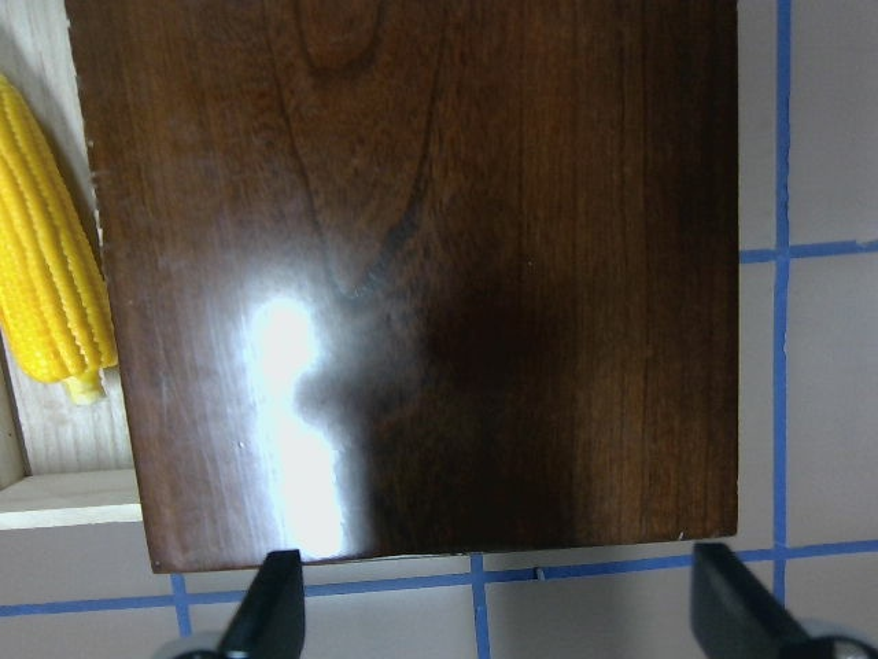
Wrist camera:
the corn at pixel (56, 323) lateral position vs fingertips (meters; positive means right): -0.214
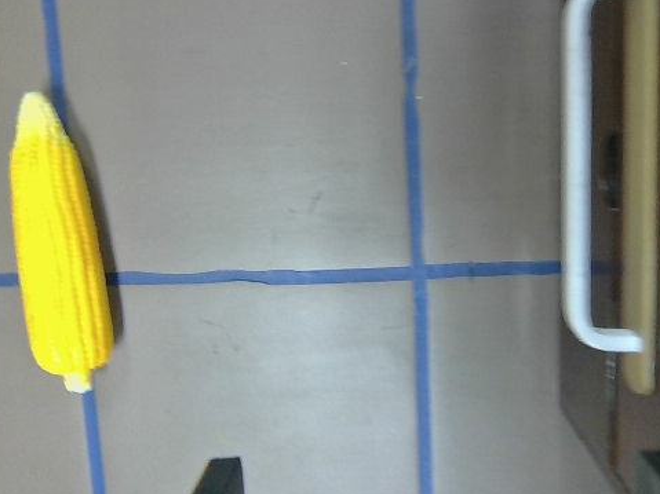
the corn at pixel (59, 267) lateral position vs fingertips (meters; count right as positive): -0.222
